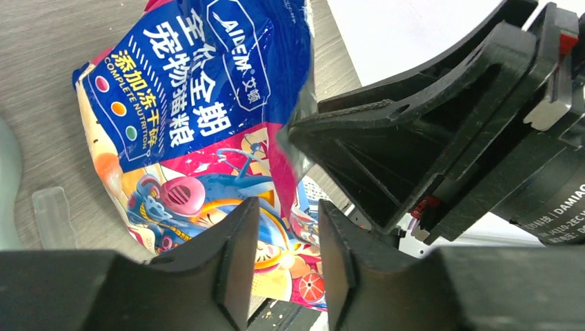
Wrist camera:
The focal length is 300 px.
Q: how far forward along the gripper's axis is the pet food bag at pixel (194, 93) relative to the finger tips
(A) 12.5 cm
(B) 6.9 cm
A: B
Q: Lateral offset direction of the pet food bag relative to the TCP: left or right?
(A) right
(B) left
A: B
